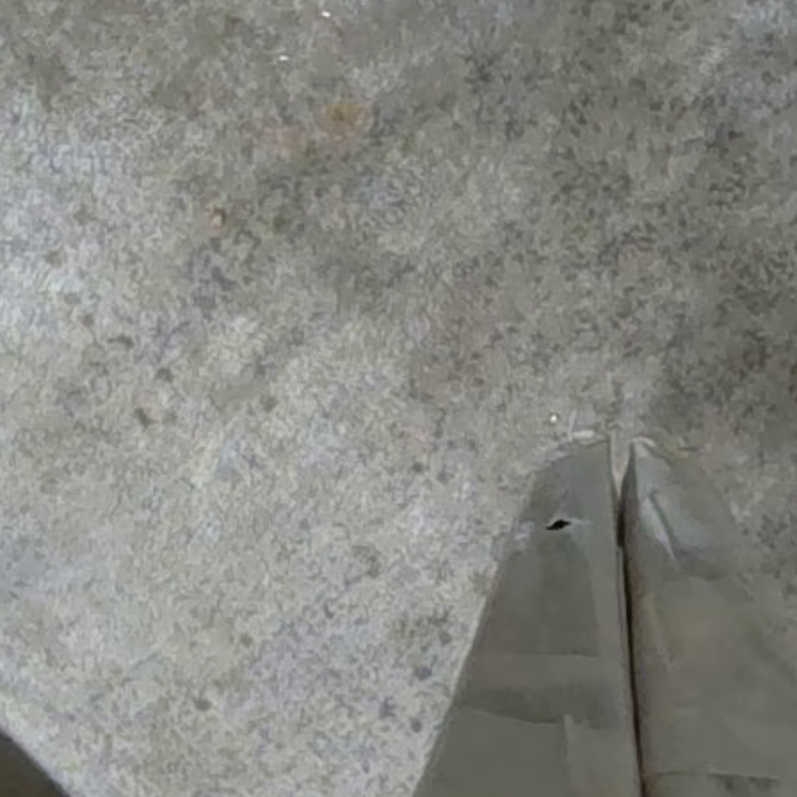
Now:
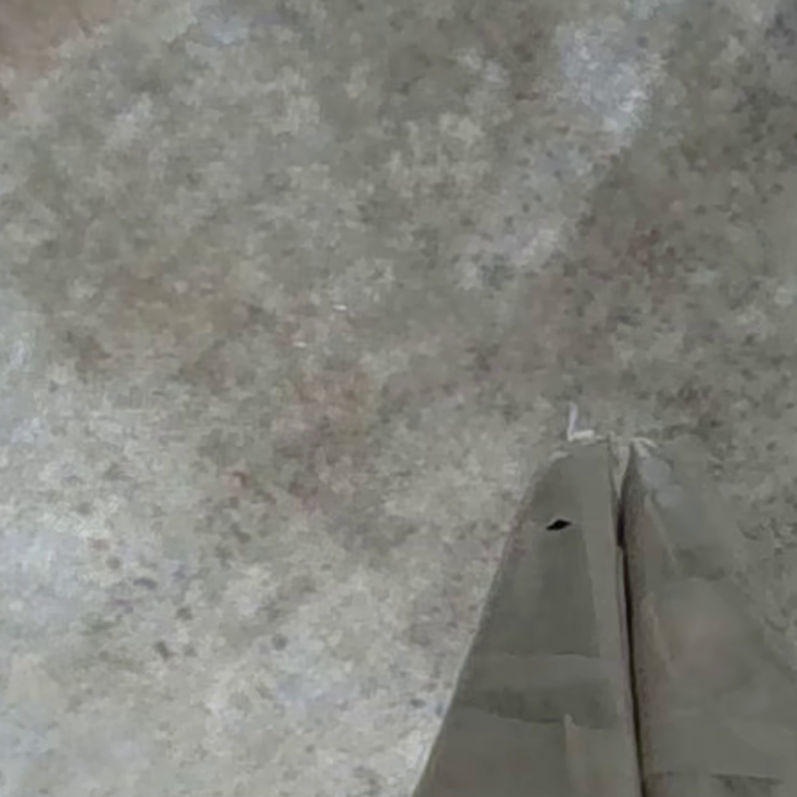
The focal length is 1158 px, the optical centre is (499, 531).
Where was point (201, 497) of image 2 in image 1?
[180, 239]
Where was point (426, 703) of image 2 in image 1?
[428, 468]
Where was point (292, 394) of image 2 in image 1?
[275, 116]
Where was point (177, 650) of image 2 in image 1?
[157, 416]
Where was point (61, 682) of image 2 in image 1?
[34, 458]
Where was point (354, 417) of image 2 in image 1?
[343, 140]
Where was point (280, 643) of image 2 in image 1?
[268, 404]
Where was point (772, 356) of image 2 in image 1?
[796, 56]
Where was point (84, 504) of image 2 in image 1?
[53, 253]
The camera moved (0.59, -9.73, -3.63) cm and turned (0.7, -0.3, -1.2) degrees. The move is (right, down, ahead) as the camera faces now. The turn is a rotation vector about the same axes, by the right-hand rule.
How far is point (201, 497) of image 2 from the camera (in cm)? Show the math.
In image 1: (180, 239)
Lens distortion: small
Corrected for the turn = (180, 239) rotated by (-0.7, 0.3, 1.2) degrees = (193, 248)
Disparity in y = 248 − 497 = -249 px
Pixels from centre = 248 − 531 = -283 px
Depth = (focal length × move down − pixels from centre × move ahead) ÷ disparity = (1158 × (-9.73) − (-283) × (-3.63)) ÷ (-249) = (-11267.34 − 1027.29) ÷ (-249) = -12294.63 ÷ (-249) = 49.4 cm
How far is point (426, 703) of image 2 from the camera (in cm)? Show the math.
In image 1: (428, 468)
Lens distortion: small
Corrected for the turn = (428, 468) rotated by (-0.7, 0.3, 1.2) degrees = (435, 481)
Disparity in y = 481 − 703 = -222 px
Pixels from centre = 481 − 531 = -50 px
Depth = (focal length × move down − pixels from centre × move ahead) ÷ disparity = (1158 × (-9.73) − (-50) × (-3.63)) ÷ (-222) = (-11267.34 − 181.5) ÷ (-222) = -11448.84 ÷ (-222) = 51.6 cm
